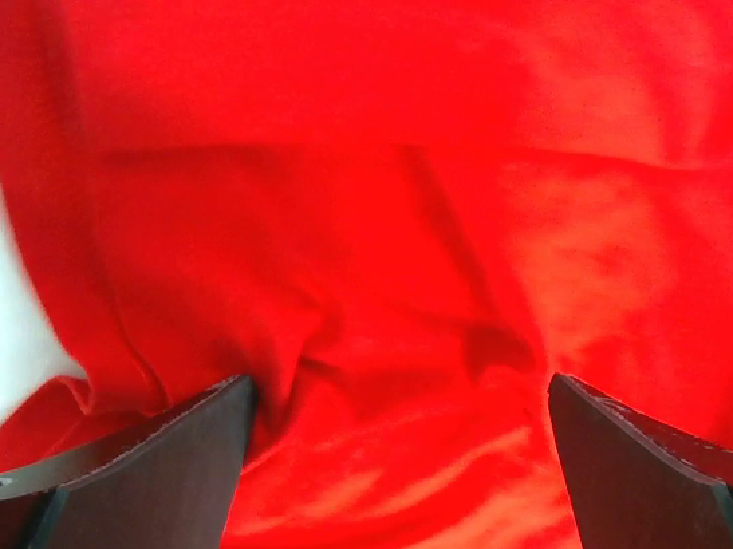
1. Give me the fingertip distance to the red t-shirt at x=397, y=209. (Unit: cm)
5.1cm
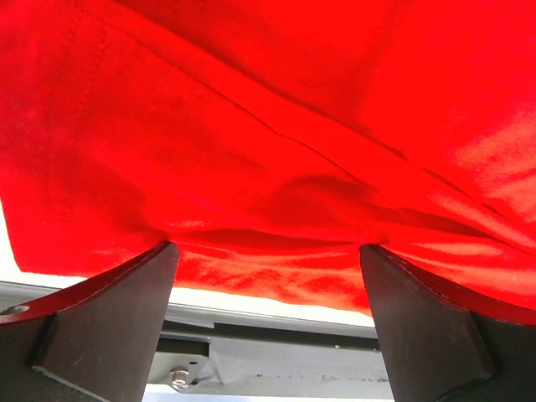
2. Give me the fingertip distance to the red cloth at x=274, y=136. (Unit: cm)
6.2cm
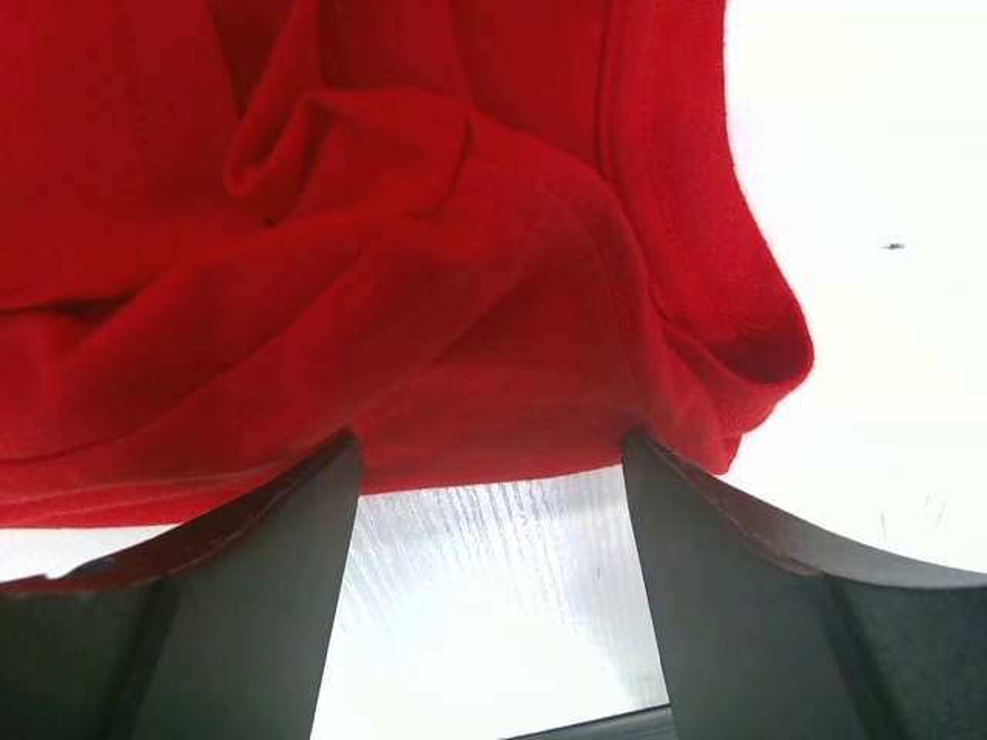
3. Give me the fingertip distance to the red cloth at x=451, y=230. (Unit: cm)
6.6cm
